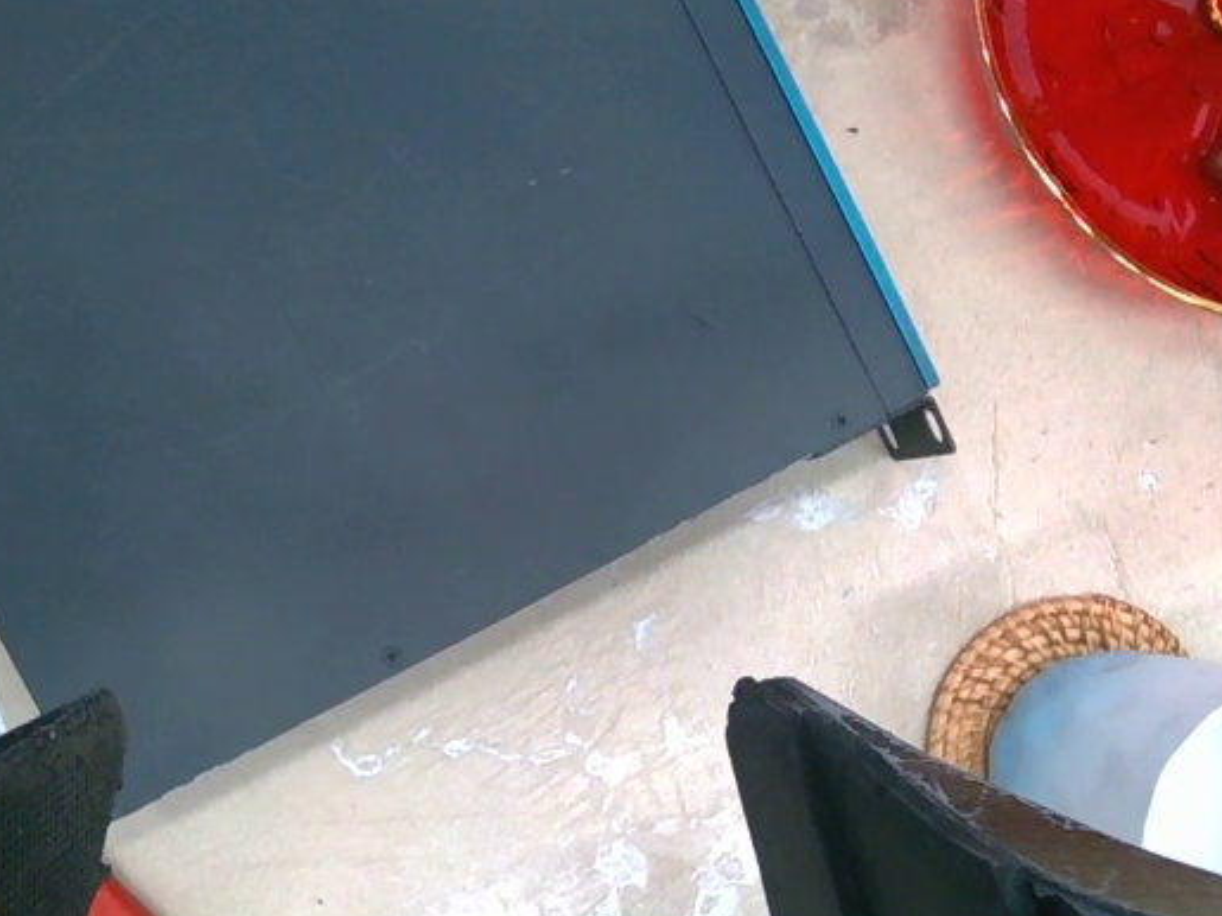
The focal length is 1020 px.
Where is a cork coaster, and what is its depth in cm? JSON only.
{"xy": [1045, 632], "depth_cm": 35.9}
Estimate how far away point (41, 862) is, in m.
0.118
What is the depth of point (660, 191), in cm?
30.7
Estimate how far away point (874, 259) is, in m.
0.312
